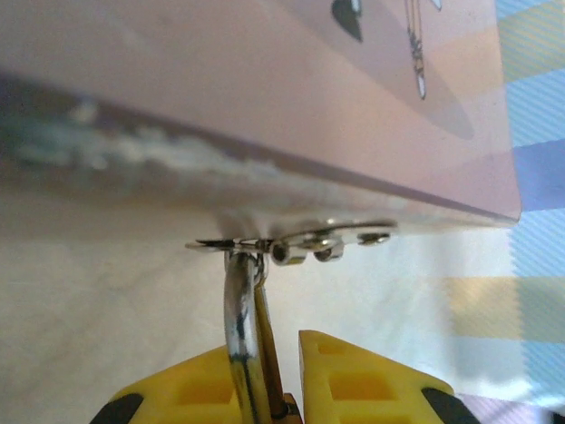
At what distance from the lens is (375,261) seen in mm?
276

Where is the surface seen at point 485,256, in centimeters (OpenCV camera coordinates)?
(29.0, 6.4, 50.9)

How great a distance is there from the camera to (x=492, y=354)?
1.680ft

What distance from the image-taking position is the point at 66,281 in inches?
3.67

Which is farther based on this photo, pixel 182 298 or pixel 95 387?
pixel 182 298

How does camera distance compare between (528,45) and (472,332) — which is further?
(472,332)

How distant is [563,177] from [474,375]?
30.4cm

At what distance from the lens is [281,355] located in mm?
85

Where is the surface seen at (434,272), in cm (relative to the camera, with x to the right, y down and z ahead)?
(18.1, 7.2, 42.4)

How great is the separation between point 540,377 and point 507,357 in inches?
1.66

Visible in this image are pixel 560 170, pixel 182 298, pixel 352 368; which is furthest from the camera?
pixel 560 170

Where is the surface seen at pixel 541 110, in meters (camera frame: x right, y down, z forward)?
(0.337, -0.132, 0.464)

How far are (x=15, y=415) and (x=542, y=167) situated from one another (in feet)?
1.86

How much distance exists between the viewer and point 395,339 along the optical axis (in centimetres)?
29.7

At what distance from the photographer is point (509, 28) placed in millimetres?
477

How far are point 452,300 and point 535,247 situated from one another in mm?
134

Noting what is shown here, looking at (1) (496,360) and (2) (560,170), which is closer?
(2) (560,170)

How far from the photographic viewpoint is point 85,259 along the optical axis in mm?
98

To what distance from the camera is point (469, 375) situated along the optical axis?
530 mm

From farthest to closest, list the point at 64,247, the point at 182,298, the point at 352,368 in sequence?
the point at 182,298, the point at 64,247, the point at 352,368

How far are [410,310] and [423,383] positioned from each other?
29.3cm

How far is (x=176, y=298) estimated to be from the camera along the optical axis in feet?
0.40
